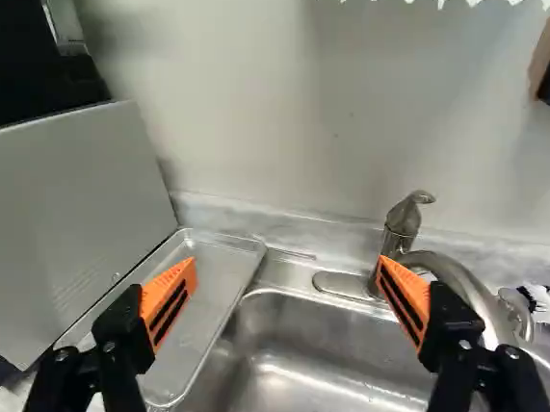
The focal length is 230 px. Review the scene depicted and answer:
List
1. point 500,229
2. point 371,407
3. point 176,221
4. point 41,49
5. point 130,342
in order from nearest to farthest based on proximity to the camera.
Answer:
1. point 130,342
2. point 41,49
3. point 500,229
4. point 371,407
5. point 176,221

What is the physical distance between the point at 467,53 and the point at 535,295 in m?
0.403

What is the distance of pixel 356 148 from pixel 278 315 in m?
0.358

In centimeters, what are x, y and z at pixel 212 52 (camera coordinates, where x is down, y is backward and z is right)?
(-26.7, -40.8, -10.9)

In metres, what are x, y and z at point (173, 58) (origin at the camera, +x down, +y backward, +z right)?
(-0.272, -0.434, -0.186)

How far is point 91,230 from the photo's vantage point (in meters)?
0.383

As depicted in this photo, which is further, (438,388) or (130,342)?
(130,342)

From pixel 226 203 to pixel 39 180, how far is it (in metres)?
0.315

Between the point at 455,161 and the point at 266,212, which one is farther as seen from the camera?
the point at 266,212

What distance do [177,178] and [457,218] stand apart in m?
0.615

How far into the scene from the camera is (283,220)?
1.697 ft

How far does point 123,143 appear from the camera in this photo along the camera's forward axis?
415 millimetres

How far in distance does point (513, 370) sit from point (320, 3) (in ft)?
1.419

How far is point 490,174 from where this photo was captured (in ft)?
1.195

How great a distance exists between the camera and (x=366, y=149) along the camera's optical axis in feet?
1.342

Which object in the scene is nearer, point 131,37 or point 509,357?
point 509,357

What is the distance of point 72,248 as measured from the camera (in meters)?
0.358

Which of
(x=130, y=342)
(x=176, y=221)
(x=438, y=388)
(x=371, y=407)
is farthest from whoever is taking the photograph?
(x=176, y=221)

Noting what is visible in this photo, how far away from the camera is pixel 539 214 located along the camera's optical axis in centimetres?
36.8

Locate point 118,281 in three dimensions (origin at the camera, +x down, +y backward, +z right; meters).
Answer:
(0.145, -0.448, -0.299)

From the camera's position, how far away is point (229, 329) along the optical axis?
402 mm

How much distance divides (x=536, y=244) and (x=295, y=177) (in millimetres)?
466

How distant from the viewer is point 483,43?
0.952 ft
